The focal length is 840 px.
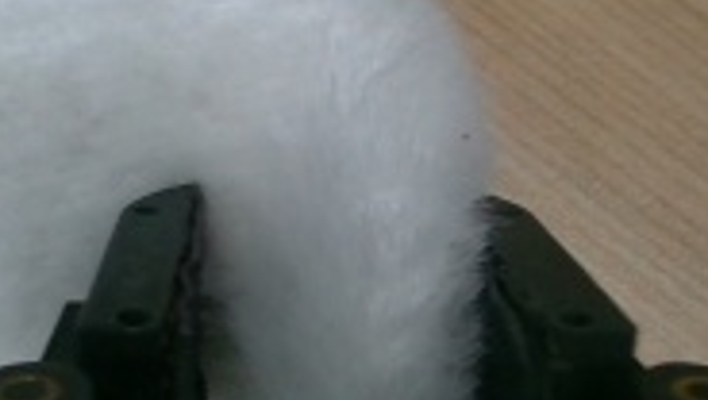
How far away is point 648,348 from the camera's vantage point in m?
0.117

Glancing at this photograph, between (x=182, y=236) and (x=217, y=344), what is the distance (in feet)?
0.052

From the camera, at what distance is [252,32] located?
0.097 m

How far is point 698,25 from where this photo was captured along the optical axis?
124 millimetres

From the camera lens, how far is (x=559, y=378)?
0.073 meters

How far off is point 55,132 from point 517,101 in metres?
0.063

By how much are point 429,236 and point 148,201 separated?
3.2 centimetres

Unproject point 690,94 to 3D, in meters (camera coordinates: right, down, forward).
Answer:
(0.046, -0.015, 0.123)

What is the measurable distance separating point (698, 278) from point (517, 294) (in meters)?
0.048

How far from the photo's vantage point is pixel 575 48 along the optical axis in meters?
0.123

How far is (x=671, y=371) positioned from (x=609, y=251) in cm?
4.5

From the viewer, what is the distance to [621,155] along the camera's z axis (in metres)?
0.121

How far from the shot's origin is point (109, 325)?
70mm

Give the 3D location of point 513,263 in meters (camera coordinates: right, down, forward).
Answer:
(0.016, 0.006, 0.086)

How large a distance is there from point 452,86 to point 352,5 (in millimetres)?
17

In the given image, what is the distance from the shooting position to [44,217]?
0.095 metres

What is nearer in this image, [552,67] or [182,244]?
[182,244]

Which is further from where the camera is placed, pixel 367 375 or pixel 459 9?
pixel 459 9

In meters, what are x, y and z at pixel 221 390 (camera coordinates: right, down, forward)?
(-0.015, 0.022, 0.094)

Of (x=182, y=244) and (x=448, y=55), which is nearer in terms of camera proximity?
(x=182, y=244)

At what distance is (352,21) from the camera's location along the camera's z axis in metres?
0.098
